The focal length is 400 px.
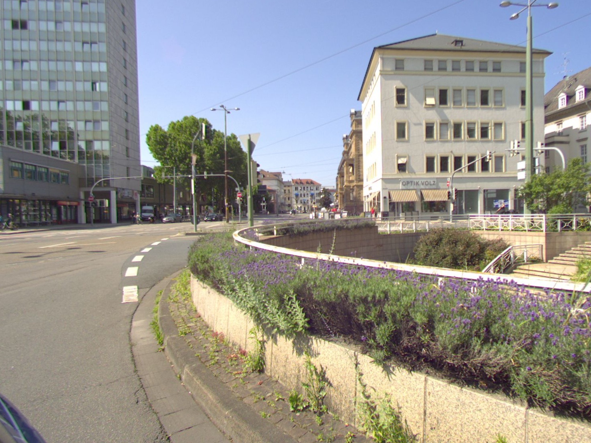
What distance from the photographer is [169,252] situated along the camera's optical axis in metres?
15.5

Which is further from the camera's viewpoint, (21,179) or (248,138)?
(21,179)

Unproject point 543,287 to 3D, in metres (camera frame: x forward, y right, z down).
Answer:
(16.44, 10.62, 2.77)

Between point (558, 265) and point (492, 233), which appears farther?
point (492, 233)

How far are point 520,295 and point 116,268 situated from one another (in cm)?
1562

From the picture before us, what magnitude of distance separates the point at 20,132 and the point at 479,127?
202 ft

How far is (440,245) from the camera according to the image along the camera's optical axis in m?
19.9

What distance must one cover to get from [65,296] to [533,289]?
17203mm

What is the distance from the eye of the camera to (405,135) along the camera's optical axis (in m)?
43.4

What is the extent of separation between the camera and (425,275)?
19680 millimetres

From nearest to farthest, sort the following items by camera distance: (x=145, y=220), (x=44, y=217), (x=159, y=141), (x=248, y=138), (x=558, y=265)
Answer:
1. (x=248, y=138)
2. (x=558, y=265)
3. (x=44, y=217)
4. (x=145, y=220)
5. (x=159, y=141)

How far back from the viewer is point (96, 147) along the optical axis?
197 ft

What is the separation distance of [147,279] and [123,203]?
237ft

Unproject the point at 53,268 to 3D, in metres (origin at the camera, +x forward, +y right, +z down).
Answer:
(11.68, -6.70, 1.27)

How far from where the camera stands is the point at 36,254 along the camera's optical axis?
601 inches

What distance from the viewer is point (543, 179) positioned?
20.2m

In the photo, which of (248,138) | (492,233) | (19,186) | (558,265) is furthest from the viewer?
(19,186)

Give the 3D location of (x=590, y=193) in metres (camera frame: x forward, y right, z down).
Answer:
(19.28, 15.04, -1.38)

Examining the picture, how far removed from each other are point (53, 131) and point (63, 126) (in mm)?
1461

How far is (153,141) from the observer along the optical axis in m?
79.9

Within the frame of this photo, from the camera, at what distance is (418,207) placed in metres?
43.4

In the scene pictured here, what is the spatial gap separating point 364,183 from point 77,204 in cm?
4181

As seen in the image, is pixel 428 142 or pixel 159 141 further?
pixel 159 141
